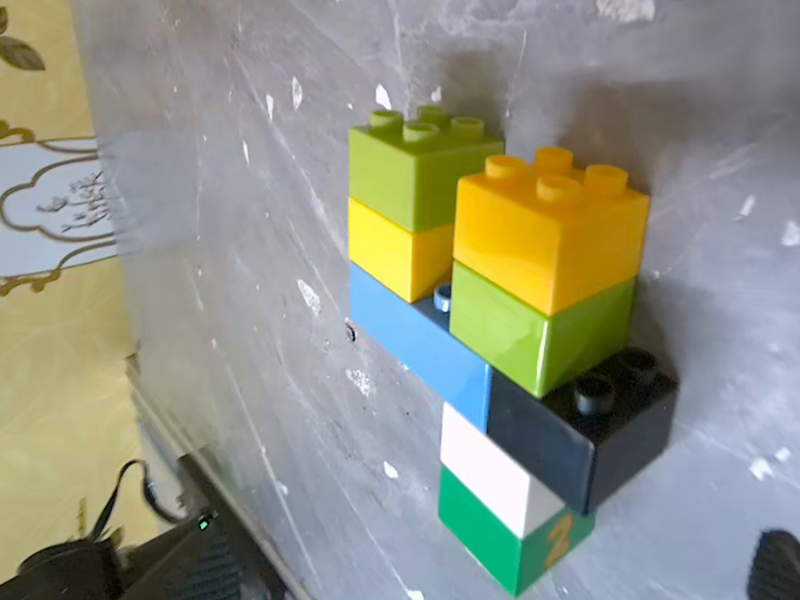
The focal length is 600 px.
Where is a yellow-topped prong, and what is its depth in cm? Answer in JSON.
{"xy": [551, 221], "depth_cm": 12.1}
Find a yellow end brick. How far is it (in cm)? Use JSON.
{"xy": [407, 258], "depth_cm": 15.9}
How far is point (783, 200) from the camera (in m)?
0.12
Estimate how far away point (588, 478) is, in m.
0.13
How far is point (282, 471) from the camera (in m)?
0.38
